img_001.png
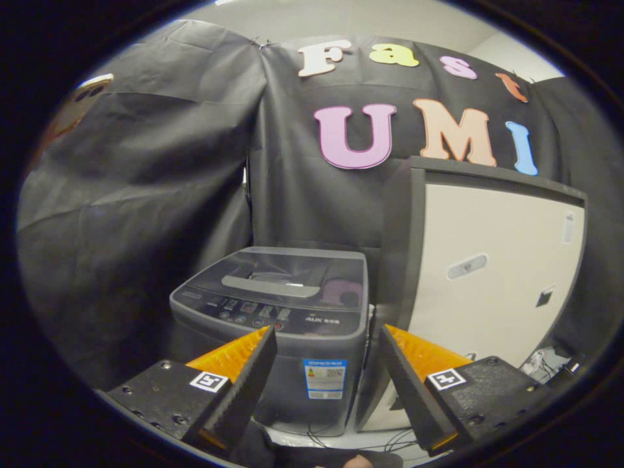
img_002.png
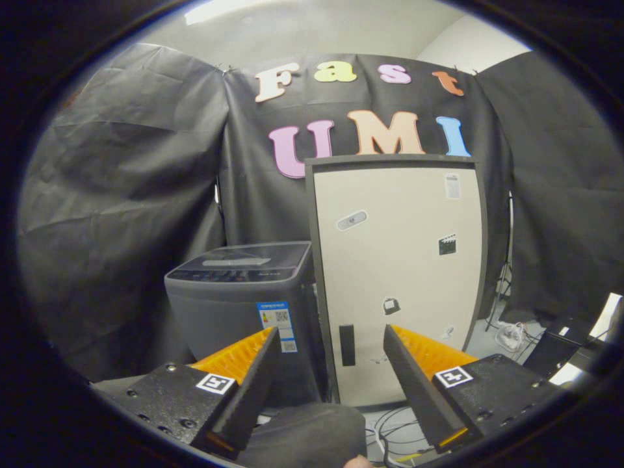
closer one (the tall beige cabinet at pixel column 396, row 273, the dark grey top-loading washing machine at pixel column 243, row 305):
the tall beige cabinet
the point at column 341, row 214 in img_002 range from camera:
26.0 centimetres
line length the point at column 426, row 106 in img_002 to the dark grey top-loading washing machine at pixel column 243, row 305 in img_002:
111.2 centimetres
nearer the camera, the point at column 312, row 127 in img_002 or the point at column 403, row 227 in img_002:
the point at column 403, row 227 in img_002
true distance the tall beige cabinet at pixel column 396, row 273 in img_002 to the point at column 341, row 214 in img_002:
11.4 centimetres
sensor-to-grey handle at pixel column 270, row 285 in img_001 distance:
39.9 centimetres
